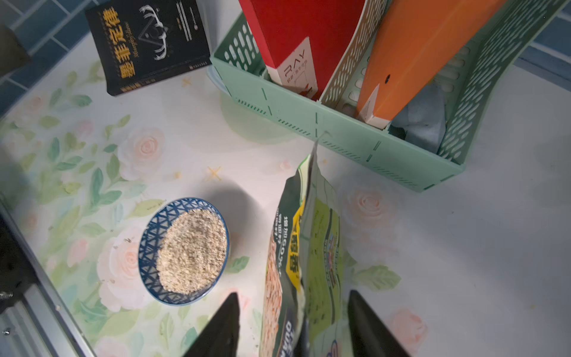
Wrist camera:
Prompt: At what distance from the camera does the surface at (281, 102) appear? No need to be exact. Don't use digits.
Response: Twenty-seven centimetres

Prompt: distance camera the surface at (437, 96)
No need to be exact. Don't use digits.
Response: Twenty-nine centimetres

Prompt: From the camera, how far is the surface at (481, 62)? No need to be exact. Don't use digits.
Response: Twenty-eight centimetres

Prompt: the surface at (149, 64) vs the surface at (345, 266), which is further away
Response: The surface at (149, 64)

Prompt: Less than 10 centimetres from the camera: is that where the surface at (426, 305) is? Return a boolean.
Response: False

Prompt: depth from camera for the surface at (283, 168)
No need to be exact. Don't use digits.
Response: Thirty-two centimetres

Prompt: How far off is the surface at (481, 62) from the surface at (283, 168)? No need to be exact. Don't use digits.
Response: Thirty-one centimetres

